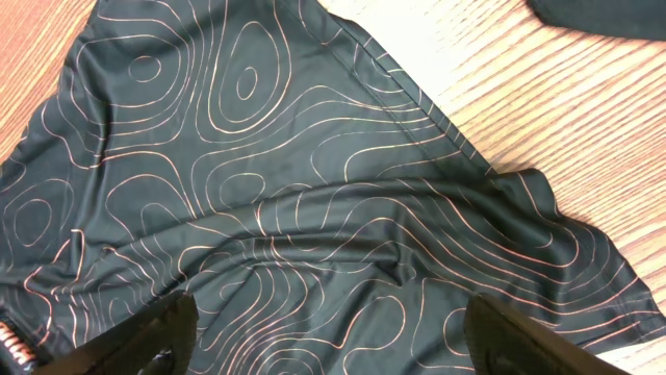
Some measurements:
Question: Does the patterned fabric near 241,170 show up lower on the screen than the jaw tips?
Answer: No.

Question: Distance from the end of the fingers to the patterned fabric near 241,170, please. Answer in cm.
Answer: Close to 20.1 cm.

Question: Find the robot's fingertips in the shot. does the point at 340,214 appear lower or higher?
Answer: The point at 340,214 is higher in the shot.

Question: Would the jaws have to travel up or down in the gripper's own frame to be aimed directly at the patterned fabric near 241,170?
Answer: Move the gripper down.

